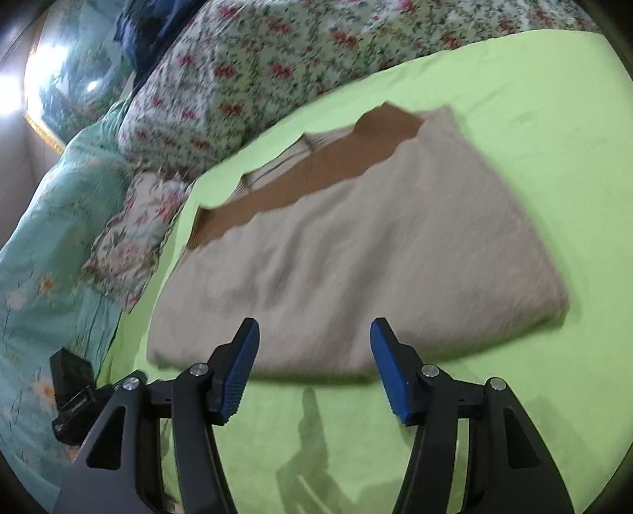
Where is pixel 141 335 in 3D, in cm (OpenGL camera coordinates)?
(-38.1, -17.1, -41.3)

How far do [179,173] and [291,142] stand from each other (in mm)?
437

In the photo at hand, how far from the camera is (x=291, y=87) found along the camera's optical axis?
1.323 feet

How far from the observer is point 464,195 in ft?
0.47

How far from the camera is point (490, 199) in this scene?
12.7cm

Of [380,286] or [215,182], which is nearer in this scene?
[380,286]

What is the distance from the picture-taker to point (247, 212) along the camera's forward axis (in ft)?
1.06

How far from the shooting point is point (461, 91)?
0.22 m

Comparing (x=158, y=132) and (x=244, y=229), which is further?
(x=158, y=132)

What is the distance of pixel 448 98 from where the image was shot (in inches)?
8.89

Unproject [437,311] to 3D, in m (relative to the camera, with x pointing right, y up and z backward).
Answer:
(0.068, -0.030, -0.124)

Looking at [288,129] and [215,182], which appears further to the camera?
[215,182]

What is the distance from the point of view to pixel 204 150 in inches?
21.50

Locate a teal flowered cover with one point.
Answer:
[46,236]

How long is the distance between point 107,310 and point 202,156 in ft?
1.73

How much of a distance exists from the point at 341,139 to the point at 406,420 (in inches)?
11.92

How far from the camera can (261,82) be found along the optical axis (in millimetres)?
400

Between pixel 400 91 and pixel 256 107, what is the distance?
1.020ft
